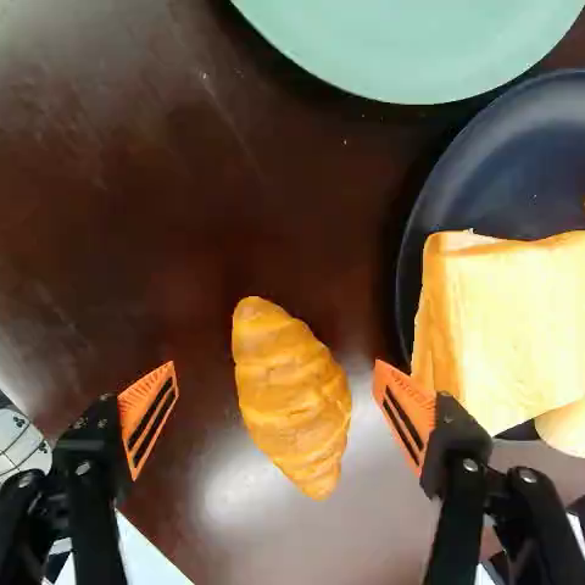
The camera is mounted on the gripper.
please estimate depth for the croissant seen at (291, 397)
In mm, please.

About 158 millimetres.

please estimate depth for the dark plate seen at (457, 182)
In mm, please.

About 177 millimetres.

Tell me how wide the croissant seen at (291, 397) is. In mm, please.

About 66 millimetres.

I'm curious how long the croissant seen at (291, 397) is. In mm, please.

About 120 millimetres.

